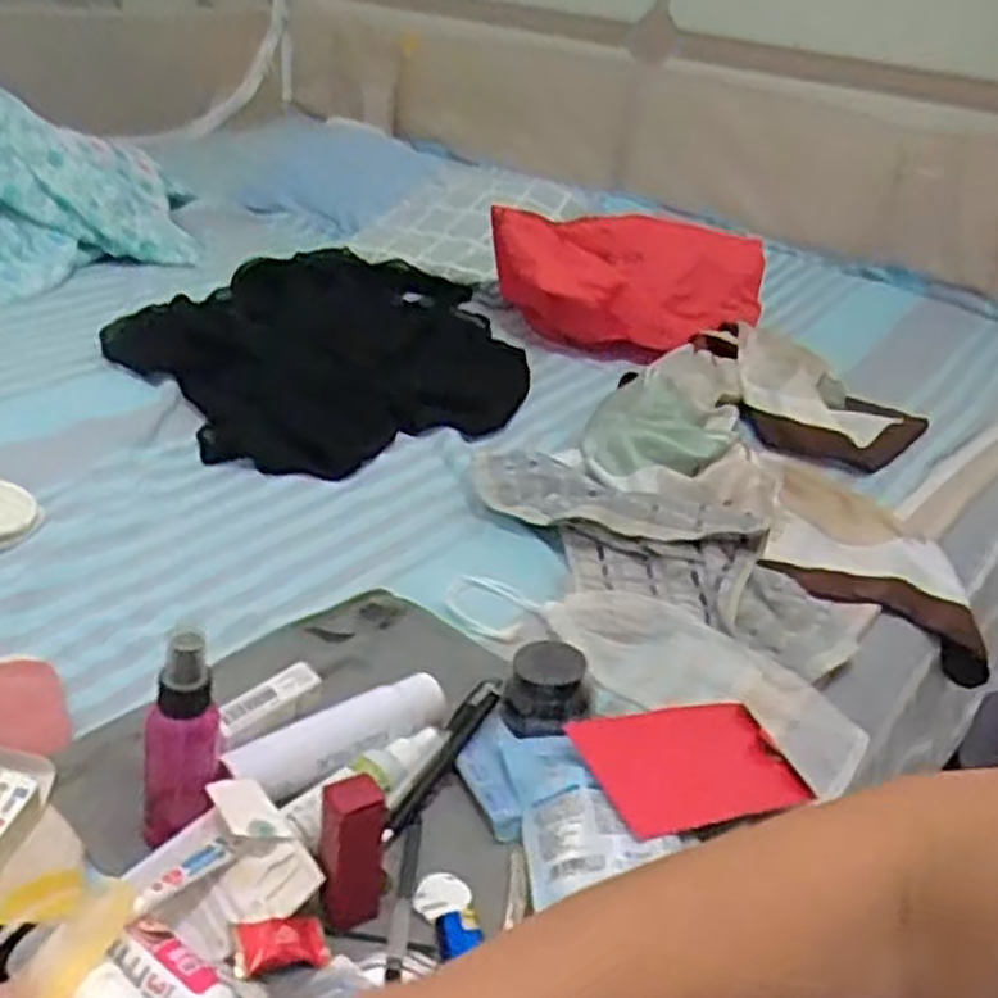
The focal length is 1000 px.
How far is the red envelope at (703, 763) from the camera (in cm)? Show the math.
Edge pixels: (565, 730), (812, 798)
Actual size ≈ 16.2 cm
Size in the image = √((812 − 565)² + (798 − 730)²) = 256 px
Distance from the camera = focal length × actual size ÷ size in the image = 1000 × 16.2 ÷ 256 = 63.3 cm
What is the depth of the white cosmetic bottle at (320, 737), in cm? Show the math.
Edge pixels: (232, 776), (439, 683)
Actual size ≈ 14.0 cm
Size in the image = √((439 − 232)² + (776 − 683)²) = 227 px
Distance from the camera = focal length × actual size ÷ size in the image = 1000 × 14.0 ÷ 227 = 61.7 cm
